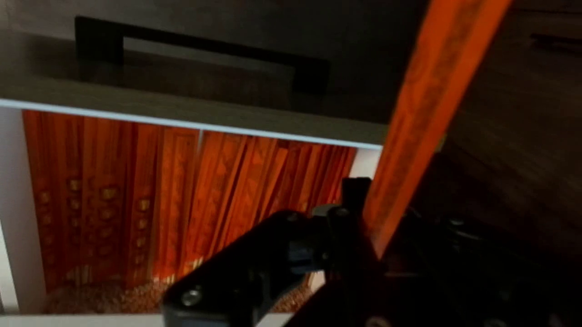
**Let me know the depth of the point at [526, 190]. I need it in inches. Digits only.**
28.4

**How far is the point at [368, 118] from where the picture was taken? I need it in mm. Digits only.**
282

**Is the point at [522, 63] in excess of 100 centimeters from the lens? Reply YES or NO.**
NO

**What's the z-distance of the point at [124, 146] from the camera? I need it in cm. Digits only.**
34.1

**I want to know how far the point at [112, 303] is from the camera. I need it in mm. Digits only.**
372

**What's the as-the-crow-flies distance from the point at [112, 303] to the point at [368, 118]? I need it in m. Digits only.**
0.340

